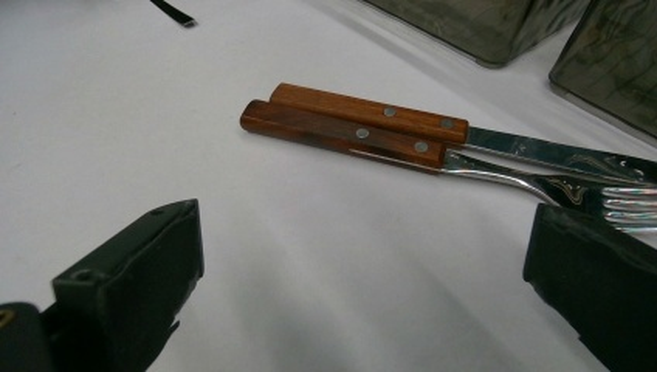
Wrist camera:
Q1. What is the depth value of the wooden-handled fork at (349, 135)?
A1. around 0.152 meters

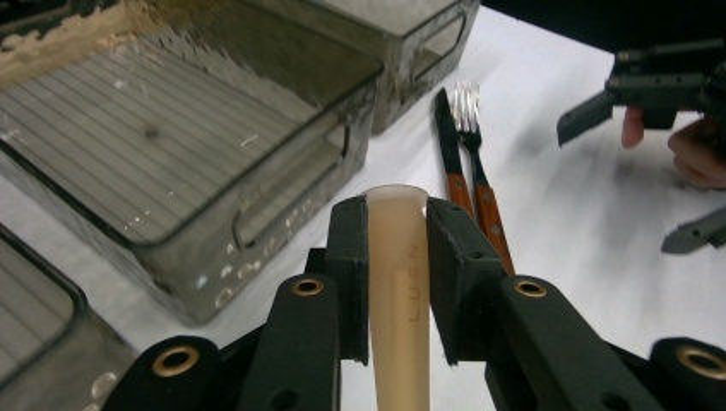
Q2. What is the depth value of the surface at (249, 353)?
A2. around 0.065 meters

